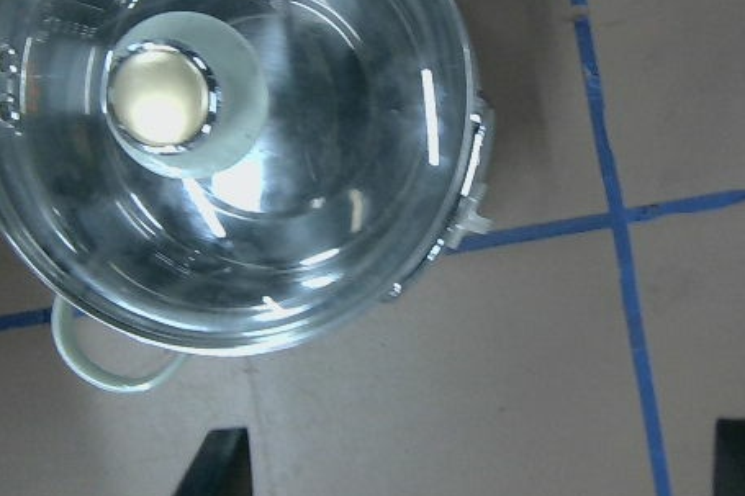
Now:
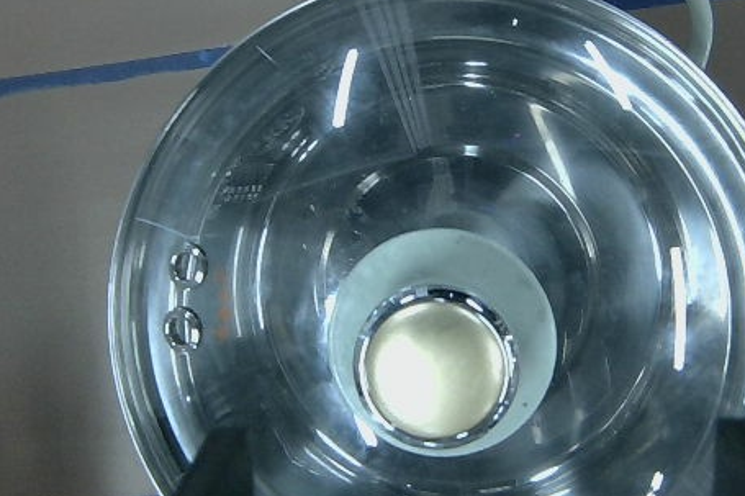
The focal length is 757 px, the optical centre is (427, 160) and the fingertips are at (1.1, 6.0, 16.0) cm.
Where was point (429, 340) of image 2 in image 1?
[154, 74]
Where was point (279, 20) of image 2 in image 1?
out of view
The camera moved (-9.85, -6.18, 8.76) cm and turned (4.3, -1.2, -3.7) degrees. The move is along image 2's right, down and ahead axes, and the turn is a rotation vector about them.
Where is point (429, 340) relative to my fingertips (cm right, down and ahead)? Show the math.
Match in image 1: (154, 74)
Lens distortion: small
Corrected for the turn = (154, 74) rotated by (-4.3, 1.2, 3.7) degrees = (178, 115)
Shift in x = 178 - 429 = -251 px
Pixels from centre = 178 - 427 = -249 px
Depth = (focal length * move right - pixels from centre * move ahead) / shift = (757 * (-9.85) - (-249) * 8.76) / (-251) = (-7456.45 - (-2181.24)) / (-251) = -5275.21 / (-251) = 21.0 cm
Right of the camera = (x - centre x) * depth / focal length = (429 - 427) * 21.0 / 757 = 0.1 cm
Down from the camera = (y - centre y) * depth / focal length = (340 - 160) * 21.0 / 757 = 5.0 cm
Offset = (right, down, depth) - fingertips = (0.1, 5.0, 21.0) - (1.1, 6.0, 16.0) = (-1.0, -1.0, 5.0) cm
Is that point where the fingertips would close? no
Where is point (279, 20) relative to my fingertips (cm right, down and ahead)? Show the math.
Match in image 1: out of view, so can't triangulate
Estimated depth ~ 26.8 cm
Right of the camera = (x - centre x) * depth / focal length = (279 - 427) * 26.8 / 757 = -5.2 cm
Down from the camera = (y - centre y) * depth / focal length = (20 - 160) * 26.8 / 757 = -5.0 cm
Offset = (right, down, depth) - fingertips = (-5.2, -5.0, 26.8) - (1.1, 6.0, 16.0) = (-6.3, -11.0, 10.8) cm
Is that point where the fingertips would close? no
